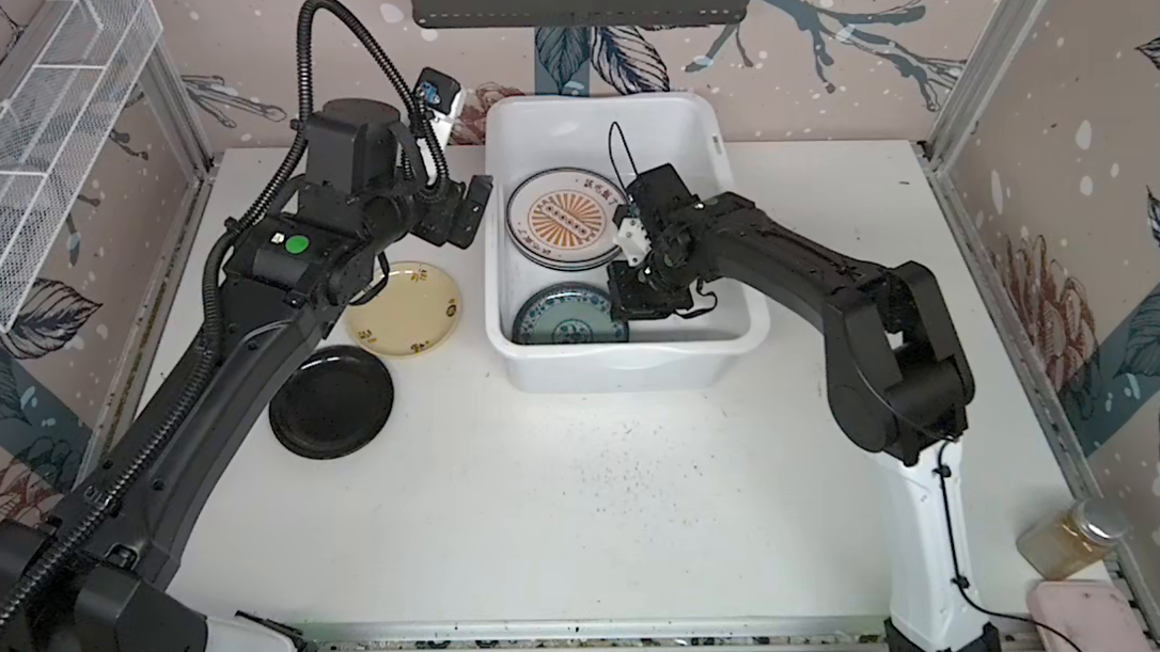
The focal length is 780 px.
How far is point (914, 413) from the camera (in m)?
0.583
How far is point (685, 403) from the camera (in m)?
0.962
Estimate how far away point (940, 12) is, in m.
1.079
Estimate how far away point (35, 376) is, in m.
0.885
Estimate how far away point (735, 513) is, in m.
0.874
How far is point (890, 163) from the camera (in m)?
1.218
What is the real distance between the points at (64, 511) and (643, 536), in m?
0.607
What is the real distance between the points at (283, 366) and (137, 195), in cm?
74.9
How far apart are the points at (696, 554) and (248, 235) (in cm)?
59.9
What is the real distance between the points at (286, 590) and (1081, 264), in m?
1.046
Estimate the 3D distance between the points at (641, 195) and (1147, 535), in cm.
67.3
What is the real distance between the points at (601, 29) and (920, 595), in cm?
79.2
